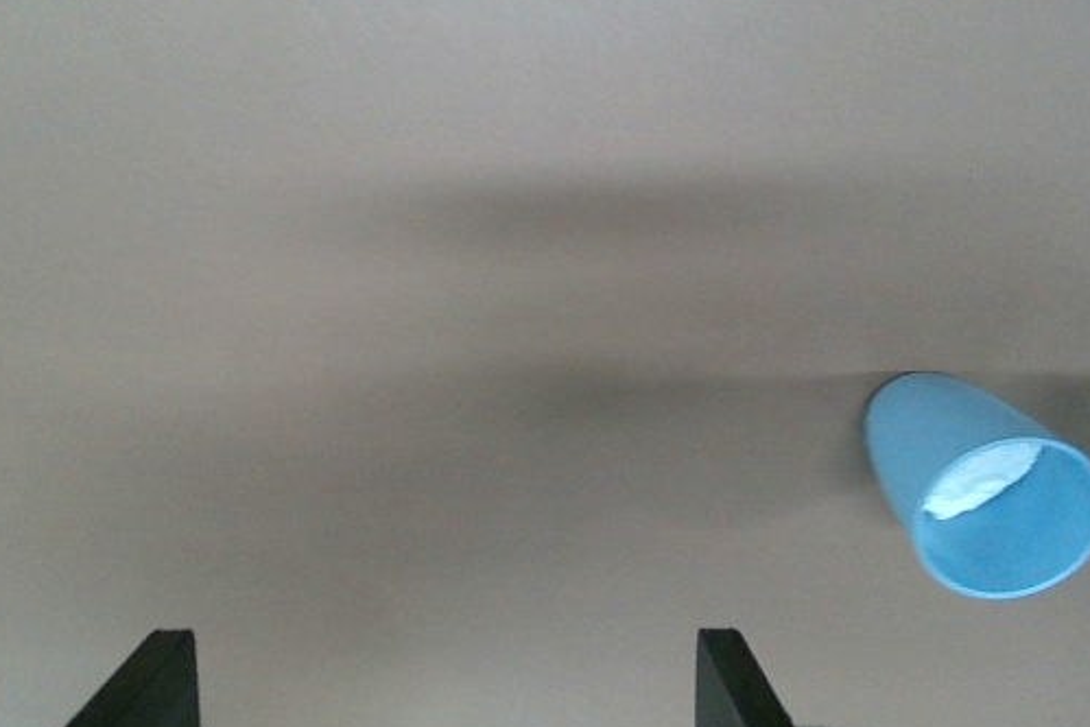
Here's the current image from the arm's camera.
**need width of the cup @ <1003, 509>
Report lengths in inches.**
Approximately 3.0 inches.

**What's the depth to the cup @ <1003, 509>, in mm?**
397 millimeters.

